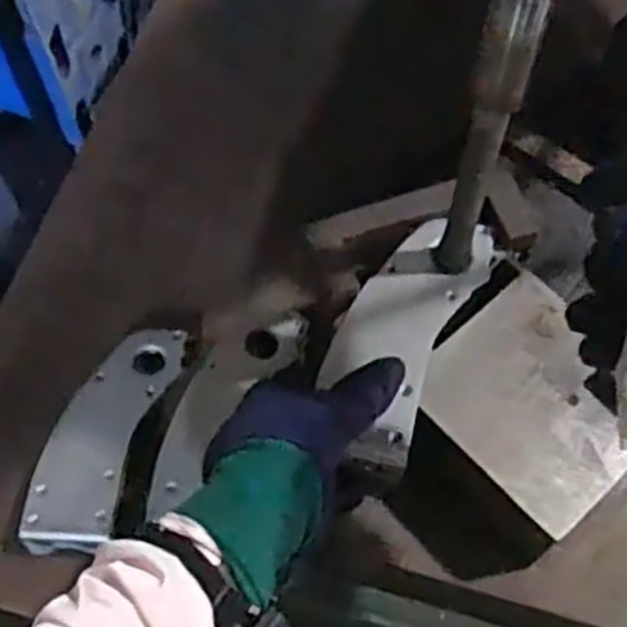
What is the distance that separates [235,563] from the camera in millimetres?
429

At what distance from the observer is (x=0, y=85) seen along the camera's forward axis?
41.16 inches

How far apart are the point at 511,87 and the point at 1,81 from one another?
2.619 ft

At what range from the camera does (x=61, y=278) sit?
0.721m

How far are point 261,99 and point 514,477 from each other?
45.0 cm

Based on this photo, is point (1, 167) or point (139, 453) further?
point (1, 167)

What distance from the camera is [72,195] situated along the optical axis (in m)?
0.772

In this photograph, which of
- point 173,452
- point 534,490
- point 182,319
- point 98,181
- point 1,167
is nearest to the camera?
point 534,490

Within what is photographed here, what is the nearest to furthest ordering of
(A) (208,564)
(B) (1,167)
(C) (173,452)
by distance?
(A) (208,564), (C) (173,452), (B) (1,167)

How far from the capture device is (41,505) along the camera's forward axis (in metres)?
0.610

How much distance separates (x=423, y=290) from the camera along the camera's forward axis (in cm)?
54.6

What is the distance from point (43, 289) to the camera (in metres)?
0.716

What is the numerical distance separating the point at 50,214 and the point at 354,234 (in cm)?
32.7

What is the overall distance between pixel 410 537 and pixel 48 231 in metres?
0.401

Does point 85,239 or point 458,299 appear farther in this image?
point 85,239

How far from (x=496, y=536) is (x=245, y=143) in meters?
0.414

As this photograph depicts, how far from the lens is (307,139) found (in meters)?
0.791

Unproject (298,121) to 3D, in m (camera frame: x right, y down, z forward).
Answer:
(-0.013, -0.171, 0.797)

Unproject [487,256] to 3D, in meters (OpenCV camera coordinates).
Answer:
(0.109, -0.036, 0.559)

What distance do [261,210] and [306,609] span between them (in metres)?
0.340

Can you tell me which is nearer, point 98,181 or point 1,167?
point 98,181

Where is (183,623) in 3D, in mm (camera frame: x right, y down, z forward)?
(-58, 140, 400)

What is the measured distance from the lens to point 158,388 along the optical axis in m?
0.660
